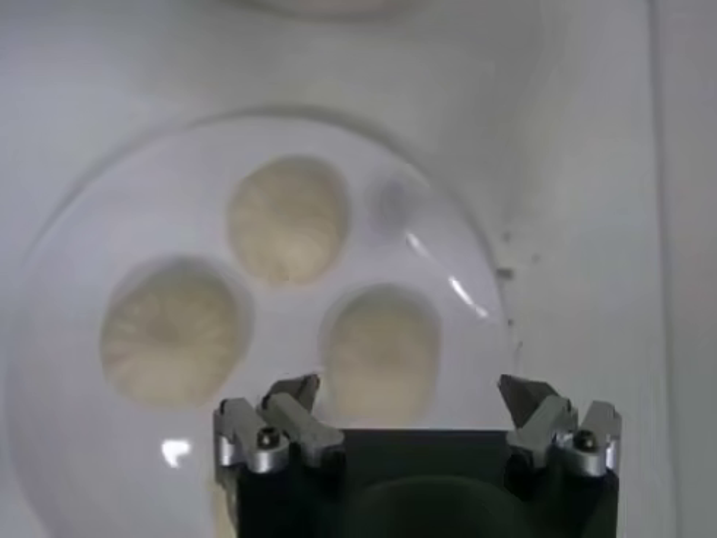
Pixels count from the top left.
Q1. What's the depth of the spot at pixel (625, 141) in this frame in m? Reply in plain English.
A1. Along the camera's viewing axis, the spot at pixel (625, 141) is 0.366 m out.

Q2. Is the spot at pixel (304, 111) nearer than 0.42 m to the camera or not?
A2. yes

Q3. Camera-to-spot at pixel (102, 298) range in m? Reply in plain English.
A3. In this image, the depth of the spot at pixel (102, 298) is roughly 0.306 m.

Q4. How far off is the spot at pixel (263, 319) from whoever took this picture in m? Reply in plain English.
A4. In camera coordinates, the spot at pixel (263, 319) has a depth of 0.318 m.

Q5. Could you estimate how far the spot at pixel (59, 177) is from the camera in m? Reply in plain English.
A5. In this image, the depth of the spot at pixel (59, 177) is roughly 0.316 m.

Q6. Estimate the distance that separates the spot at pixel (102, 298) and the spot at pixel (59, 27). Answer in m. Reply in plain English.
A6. A string stretched from the spot at pixel (102, 298) to the spot at pixel (59, 27) would measure 0.181 m.

